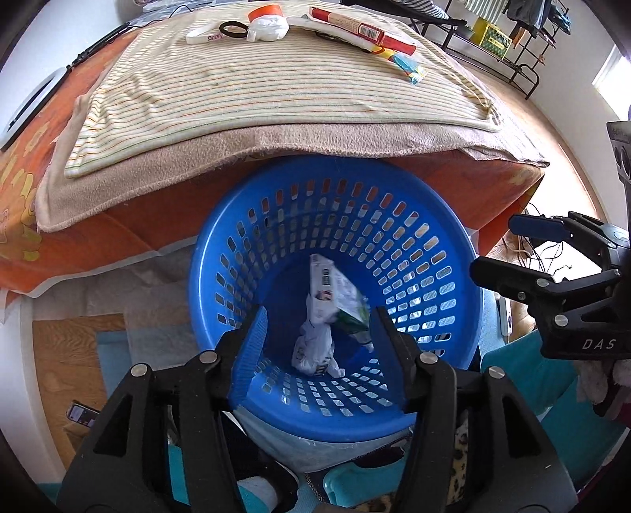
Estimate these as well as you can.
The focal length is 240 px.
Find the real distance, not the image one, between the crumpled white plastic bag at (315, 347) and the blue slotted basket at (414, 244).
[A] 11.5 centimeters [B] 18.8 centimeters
B

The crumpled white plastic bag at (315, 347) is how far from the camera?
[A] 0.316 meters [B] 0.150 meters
A

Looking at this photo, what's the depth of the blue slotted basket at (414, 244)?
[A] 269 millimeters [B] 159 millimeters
A

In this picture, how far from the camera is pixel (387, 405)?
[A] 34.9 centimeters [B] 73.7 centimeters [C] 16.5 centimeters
C

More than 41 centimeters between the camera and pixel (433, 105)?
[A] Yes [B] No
B

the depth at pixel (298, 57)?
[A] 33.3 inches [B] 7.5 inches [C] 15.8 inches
B

